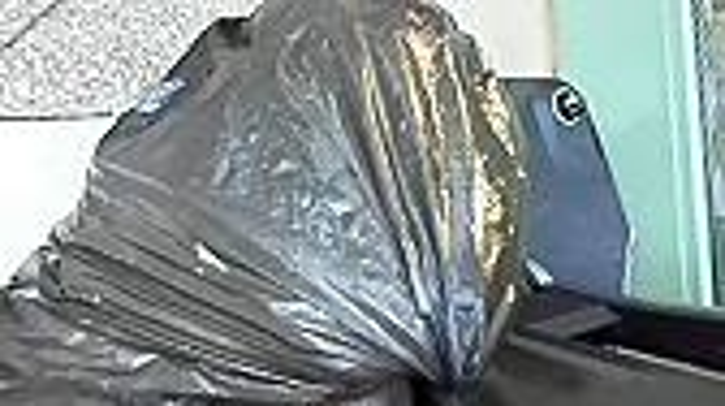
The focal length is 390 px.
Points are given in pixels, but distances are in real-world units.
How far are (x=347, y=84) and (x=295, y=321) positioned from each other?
9.0 cm

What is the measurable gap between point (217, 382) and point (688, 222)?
34.86 inches

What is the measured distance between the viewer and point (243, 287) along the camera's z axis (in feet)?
0.432

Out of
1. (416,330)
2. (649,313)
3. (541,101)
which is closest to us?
(416,330)

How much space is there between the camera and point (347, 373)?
121 mm

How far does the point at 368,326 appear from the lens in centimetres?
12.1

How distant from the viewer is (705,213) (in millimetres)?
717

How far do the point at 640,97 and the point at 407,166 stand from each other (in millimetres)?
851

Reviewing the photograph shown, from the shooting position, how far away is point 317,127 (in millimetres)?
148

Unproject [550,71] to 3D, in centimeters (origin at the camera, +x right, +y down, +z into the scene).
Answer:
(44.9, -31.5, 93.5)

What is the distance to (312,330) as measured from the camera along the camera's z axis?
0.405ft

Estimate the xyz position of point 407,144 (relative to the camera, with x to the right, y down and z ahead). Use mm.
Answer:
(16, -21, 140)

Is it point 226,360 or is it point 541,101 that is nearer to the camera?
point 226,360

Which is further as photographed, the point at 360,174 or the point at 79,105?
the point at 79,105

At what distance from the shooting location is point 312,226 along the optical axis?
0.439ft

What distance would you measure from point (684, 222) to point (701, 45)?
1.075 feet

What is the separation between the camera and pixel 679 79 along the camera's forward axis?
2.411 ft

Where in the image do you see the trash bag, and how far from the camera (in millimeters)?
(312, 196), 138 millimeters
